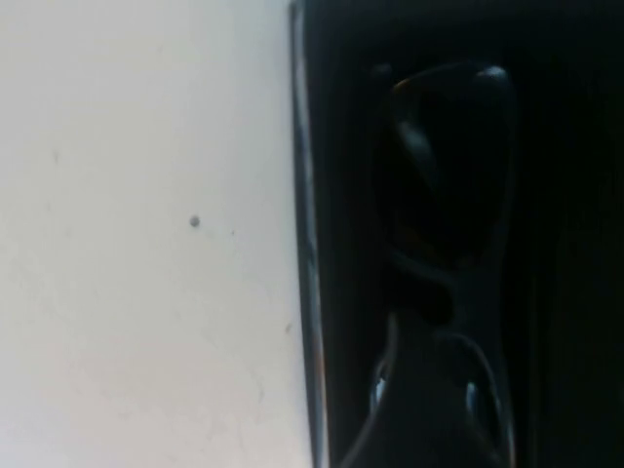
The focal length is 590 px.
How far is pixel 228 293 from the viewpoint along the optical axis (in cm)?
19.1

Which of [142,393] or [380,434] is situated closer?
[380,434]

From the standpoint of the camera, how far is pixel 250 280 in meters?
0.190

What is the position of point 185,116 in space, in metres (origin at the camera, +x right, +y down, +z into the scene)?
(-0.039, -0.040, 0.184)

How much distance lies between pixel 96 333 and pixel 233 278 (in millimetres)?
48

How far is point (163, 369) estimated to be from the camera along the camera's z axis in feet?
0.637

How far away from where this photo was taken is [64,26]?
17.8cm

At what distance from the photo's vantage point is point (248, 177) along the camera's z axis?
186 mm

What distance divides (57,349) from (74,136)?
68 millimetres

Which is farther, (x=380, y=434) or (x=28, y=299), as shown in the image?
(x=28, y=299)

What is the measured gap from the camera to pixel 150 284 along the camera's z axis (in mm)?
191

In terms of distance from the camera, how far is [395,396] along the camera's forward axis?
0.291ft

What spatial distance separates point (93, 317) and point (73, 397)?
0.090 ft

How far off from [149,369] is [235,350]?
2.9 centimetres

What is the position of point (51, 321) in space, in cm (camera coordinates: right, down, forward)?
(-8.3, 2.4, 19.0)

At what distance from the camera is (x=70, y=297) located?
0.189 m

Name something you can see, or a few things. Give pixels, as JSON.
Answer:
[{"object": "glasses", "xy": [444, 157]}, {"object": "dark case", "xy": [314, 195]}]
